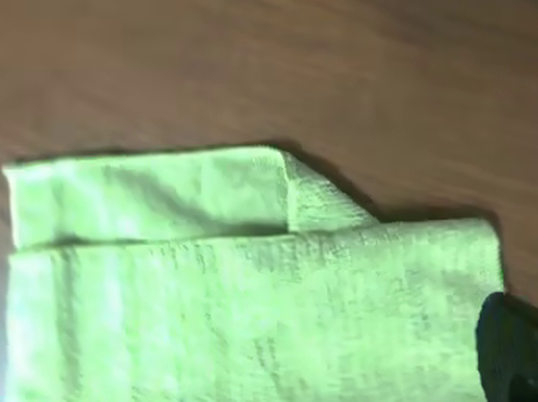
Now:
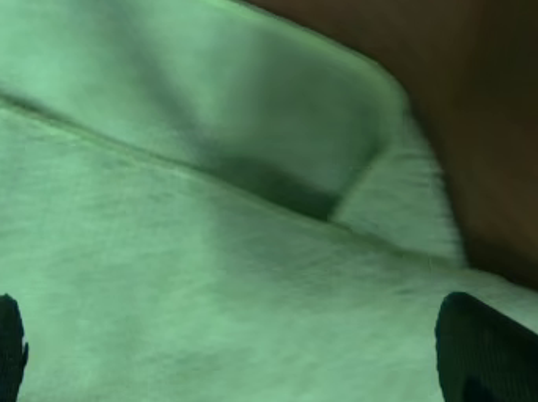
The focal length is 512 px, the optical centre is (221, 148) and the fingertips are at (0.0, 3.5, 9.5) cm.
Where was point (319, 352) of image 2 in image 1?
[317, 306]
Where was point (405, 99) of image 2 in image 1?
[290, 155]
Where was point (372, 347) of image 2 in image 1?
[345, 292]
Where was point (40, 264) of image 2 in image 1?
[160, 316]
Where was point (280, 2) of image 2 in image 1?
[213, 141]
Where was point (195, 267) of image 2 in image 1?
[232, 286]
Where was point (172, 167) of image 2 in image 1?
[195, 240]
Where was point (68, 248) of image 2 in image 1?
[169, 302]
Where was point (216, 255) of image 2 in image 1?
[239, 274]
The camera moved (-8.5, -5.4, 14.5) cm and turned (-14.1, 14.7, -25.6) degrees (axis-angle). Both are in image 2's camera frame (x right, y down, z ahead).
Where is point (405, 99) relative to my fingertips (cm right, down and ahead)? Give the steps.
Match in image 1: (290, 155)
Lens distortion: small
Corrected for the turn = (290, 155) rotated by (14.1, -14.7, 25.6) degrees = (180, 31)
Parallax in x = 180 - 405 = -225 px
Pixels from centre = 180 - 221 = -41 px
Depth = (focal length · move right - pixels from centre · move ahead) / parallax = (512 · (-8.5) - (-41) · 14.5) / (-225) = (-4352 - (-594.5)) / (-225) = -3757.5 / (-225) = 16.7 cm
Right of the camera = (x - centre x) · depth / focal length = (405 - 221) · 16.7 / 512 = 6.0 cm
Down from the camera = (y - centre y) · depth / focal length = (99 - 148) · 16.7 / 512 = -1.6 cm
Offset = (right, down, depth) - fingertips = (6.0, -1.6, 16.7) - (0.0, 3.5, 9.5) = (6.0, -5.1, 7.2) cm
Is that point where the fingertips would close? no
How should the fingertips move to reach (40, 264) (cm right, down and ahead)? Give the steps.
Match in image 1: (160, 316)
Lens distortion: small
Corrected for the turn = (160, 316) rotated by (14.1, -14.7, 25.6) degrees = (-14, 122)
Parallax in y = 122 - 264 = -142 px
Pixels from centre = 122 - 148 = -26 px
Depth = (focal length · move down - pixels from centre · move ahead) / parallax = (512 · (-5.4) - (-26) · 14.5) / (-142) = (-2764.8 - (-377)) / (-142) = -2387.8 / (-142) = 16.8 cm
Right of the camera = (x - centre x) · depth / focal length = (40 - 221) · 16.8 / 512 = -5.9 cm
Down from the camera = (y - centre y) · depth / focal length = (264 - 148) · 16.8 / 512 = 3.8 cm
Offset = (right, down, depth) - fingertips = (-5.9, 3.8, 16.8) - (0.0, 3.5, 9.5) = (-5.9, 0.3, 7.3) cm
Is that point where the fingertips would close? no
